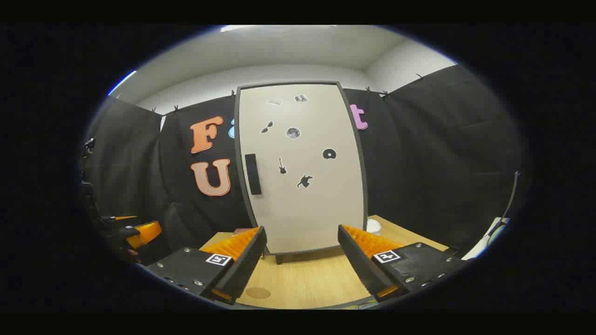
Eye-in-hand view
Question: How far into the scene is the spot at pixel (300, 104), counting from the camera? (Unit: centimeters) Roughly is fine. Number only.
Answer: 37

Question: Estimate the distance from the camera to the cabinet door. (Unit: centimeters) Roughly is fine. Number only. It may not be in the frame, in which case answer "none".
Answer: 38

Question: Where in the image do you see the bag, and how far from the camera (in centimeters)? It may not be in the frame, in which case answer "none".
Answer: none

